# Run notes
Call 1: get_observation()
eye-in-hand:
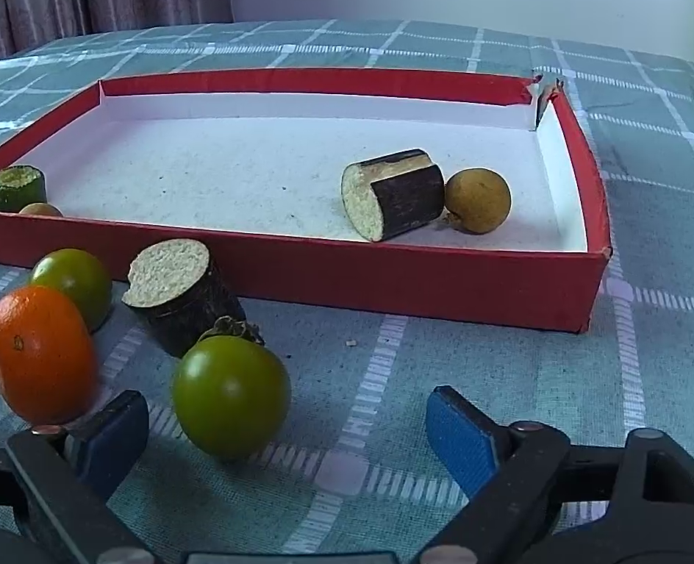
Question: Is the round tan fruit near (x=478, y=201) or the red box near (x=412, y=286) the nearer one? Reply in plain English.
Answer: The red box sits closer.

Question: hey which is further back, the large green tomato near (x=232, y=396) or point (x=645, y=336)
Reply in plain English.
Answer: Point (x=645, y=336) is the more distant one.

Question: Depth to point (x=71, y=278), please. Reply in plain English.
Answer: Somewhere near 18.0 cm.

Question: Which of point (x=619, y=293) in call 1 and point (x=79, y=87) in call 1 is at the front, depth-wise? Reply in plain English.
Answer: It's point (x=619, y=293) in call 1.

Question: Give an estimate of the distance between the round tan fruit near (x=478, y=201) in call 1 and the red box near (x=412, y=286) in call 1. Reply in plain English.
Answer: About 6.2 cm.

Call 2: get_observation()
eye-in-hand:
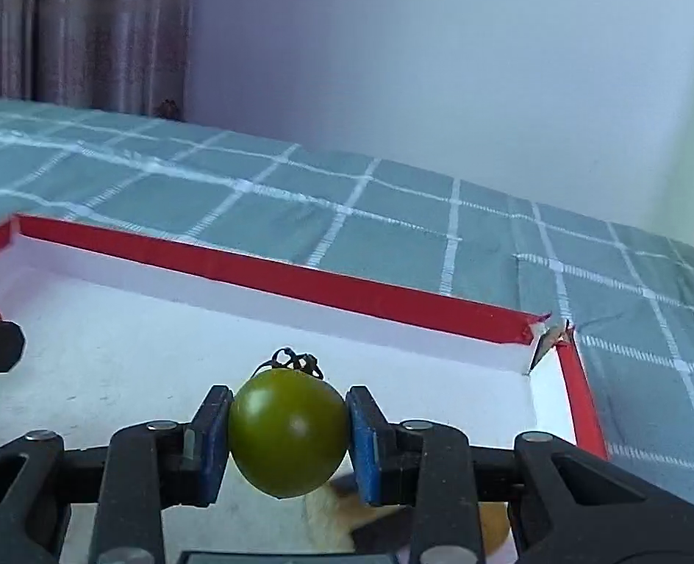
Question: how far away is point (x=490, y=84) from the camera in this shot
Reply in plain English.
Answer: Maybe 99.1 cm.

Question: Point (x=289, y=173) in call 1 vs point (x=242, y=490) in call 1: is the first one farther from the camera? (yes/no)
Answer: Yes

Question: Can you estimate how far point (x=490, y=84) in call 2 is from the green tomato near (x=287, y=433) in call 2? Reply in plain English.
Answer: Straight line: 100.6 cm.

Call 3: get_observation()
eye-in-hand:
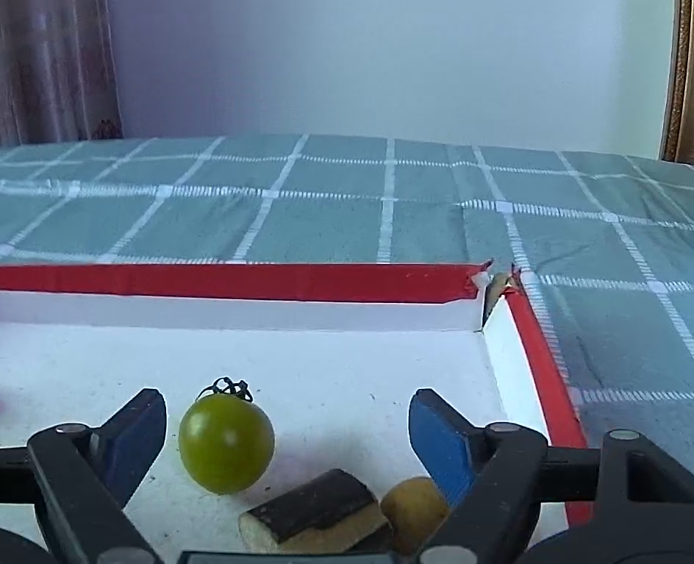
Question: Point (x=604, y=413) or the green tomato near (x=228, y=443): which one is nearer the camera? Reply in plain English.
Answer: The nearer one is the green tomato near (x=228, y=443).

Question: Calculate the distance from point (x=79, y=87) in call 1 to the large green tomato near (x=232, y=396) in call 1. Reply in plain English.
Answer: 46.2 cm

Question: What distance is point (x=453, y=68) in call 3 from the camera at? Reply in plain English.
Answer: Approximately 96.1 cm.

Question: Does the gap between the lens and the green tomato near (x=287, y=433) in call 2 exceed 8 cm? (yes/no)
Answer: Yes

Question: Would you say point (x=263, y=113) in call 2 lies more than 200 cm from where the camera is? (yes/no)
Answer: No

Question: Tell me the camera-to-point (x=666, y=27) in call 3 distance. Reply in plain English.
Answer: Around 76.7 cm.

